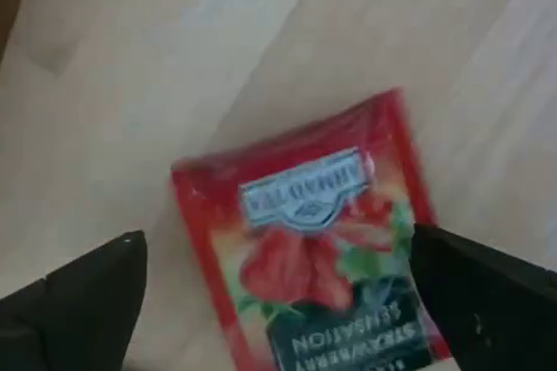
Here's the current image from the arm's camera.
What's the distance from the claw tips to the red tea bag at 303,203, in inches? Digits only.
0.5
